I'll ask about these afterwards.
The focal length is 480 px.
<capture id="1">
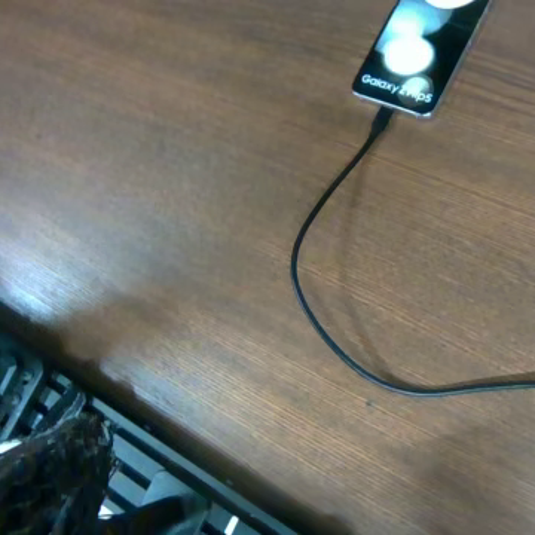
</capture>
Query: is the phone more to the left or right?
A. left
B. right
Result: B.
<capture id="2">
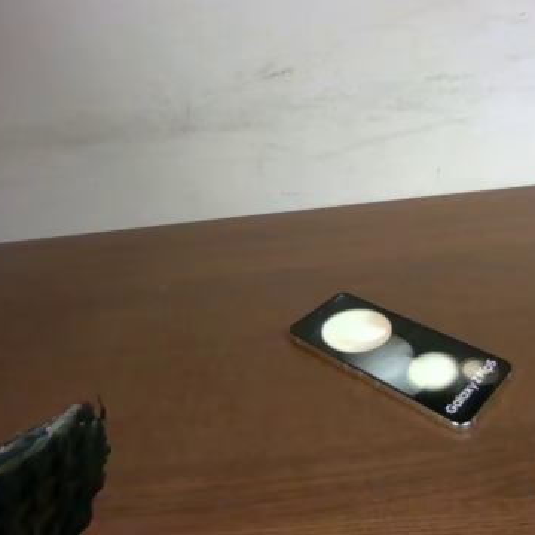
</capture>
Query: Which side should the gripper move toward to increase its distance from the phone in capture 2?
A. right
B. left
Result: B.
